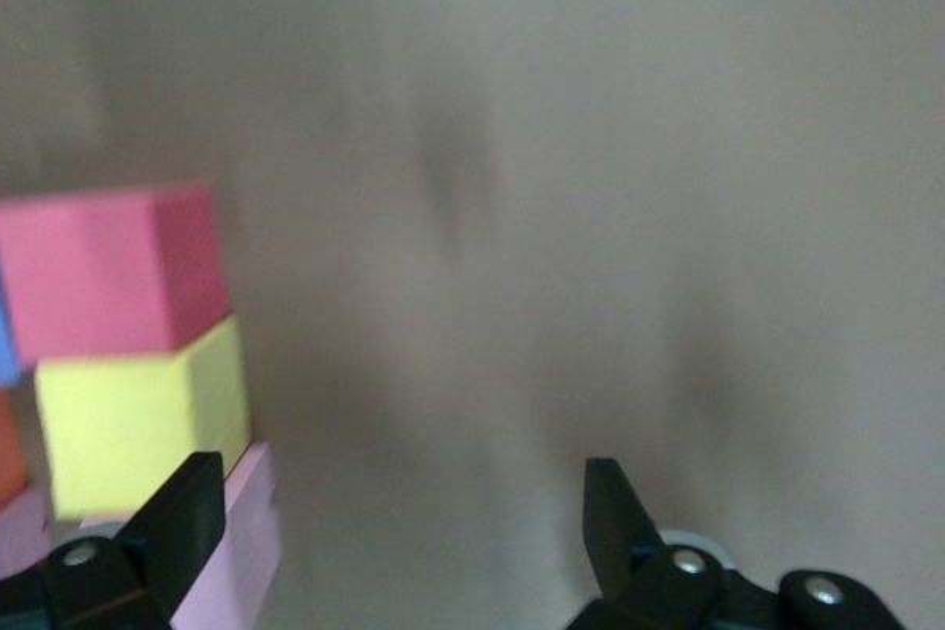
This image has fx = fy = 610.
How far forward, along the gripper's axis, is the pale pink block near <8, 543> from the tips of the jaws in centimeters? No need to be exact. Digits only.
11

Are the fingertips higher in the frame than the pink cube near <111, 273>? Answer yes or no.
No.

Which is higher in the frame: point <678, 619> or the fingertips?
The fingertips.

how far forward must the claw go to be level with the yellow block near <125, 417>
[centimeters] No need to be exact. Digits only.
7

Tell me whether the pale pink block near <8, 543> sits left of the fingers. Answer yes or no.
Yes.

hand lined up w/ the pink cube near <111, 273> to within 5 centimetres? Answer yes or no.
No.

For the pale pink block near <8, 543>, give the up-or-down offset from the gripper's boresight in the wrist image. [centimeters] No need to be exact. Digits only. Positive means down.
+8

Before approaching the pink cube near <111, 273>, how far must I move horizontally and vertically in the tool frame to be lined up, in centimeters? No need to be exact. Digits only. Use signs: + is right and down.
-11, -5

